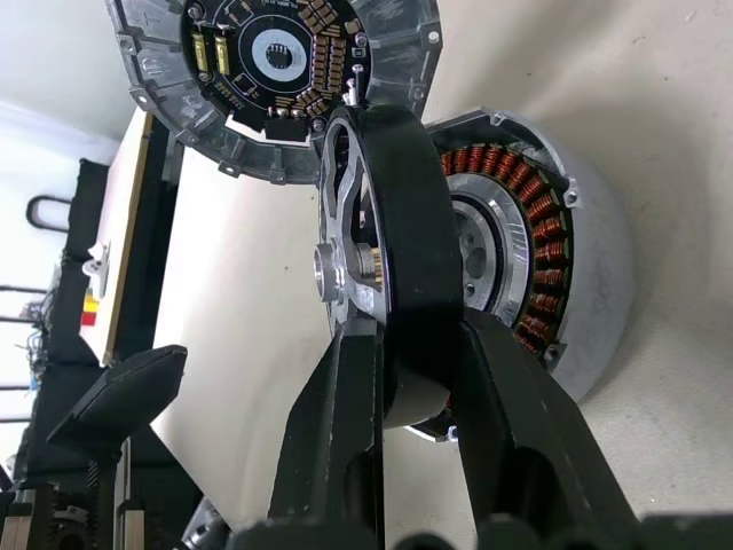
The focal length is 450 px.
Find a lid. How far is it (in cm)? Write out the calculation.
Pixel: (245, 79)
Endpoints: (131, 92), (427, 92)
Size in pixels = 427 - 131 = 296 px
Real size ≈ 8.4 cm
Distance = focal length · real size / size in pixels = 450 · 8.4 / 296 = 12.8 cm
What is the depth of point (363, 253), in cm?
11.5
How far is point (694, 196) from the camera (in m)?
0.102
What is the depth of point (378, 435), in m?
0.062
